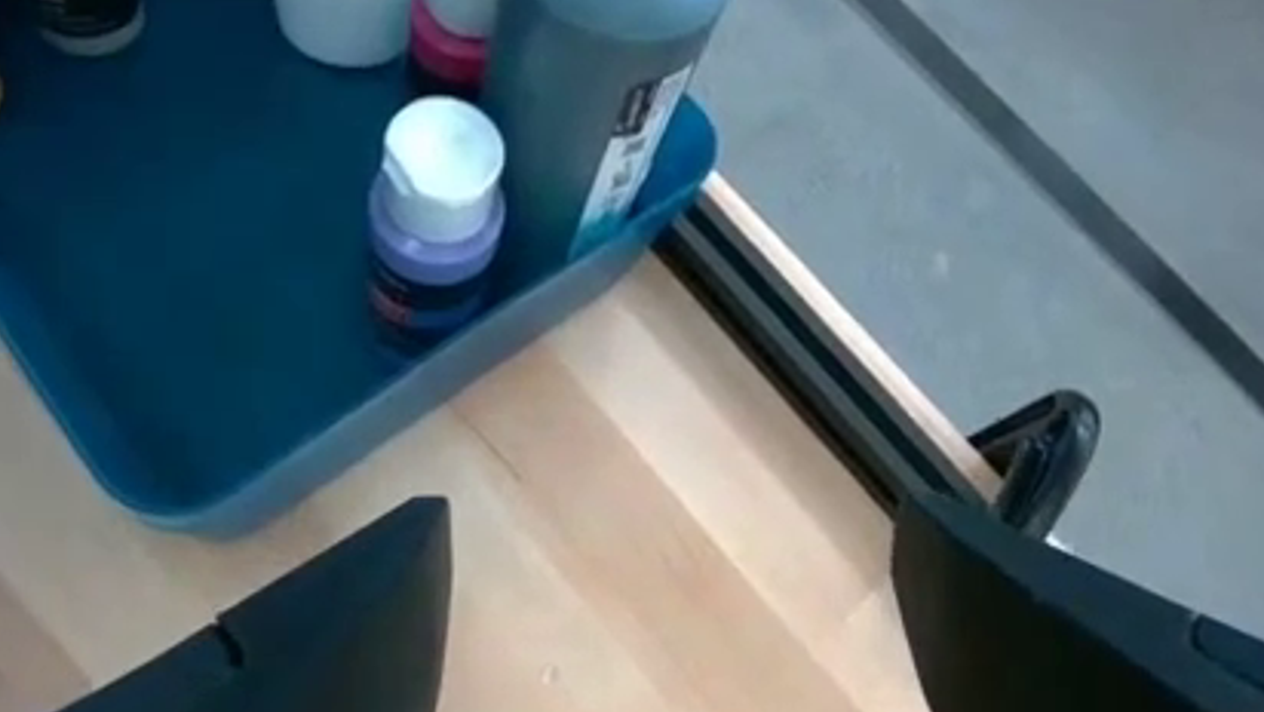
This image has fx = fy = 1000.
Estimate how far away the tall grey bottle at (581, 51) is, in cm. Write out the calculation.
True span ~ 4.5 cm
Edge pixels: (493, 38), (693, 68)
Span in the image = sqrt((693 - 493)**2 + (68 - 38)**2) = 202 px
Distance = focal length * true span / span in the image = 1000 * 4.5 / 202 = 22.3 cm
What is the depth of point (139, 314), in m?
0.298
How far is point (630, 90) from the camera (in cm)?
21.8
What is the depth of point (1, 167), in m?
0.306
